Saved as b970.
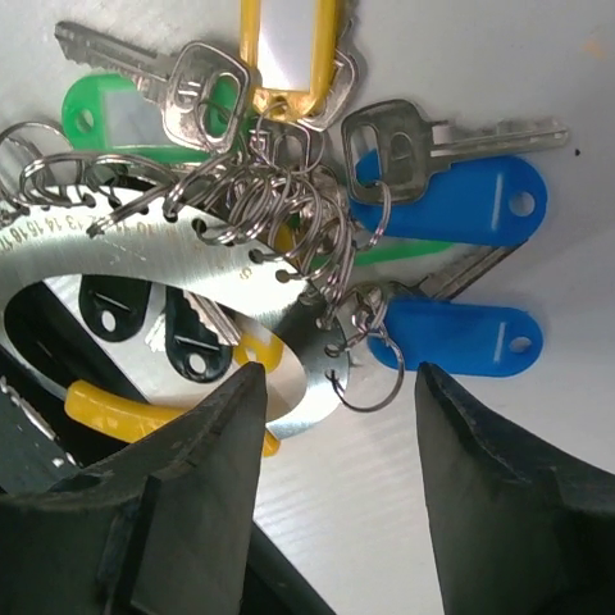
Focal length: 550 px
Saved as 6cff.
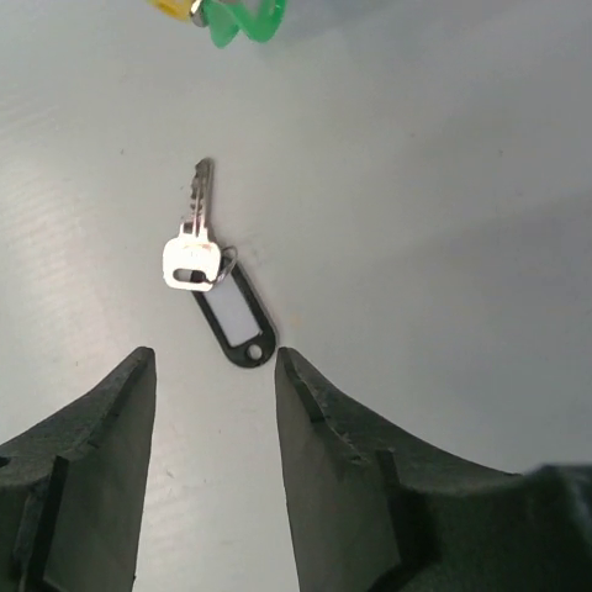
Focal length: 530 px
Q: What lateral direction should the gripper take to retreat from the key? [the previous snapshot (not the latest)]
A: left
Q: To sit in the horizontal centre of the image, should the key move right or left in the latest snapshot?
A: right
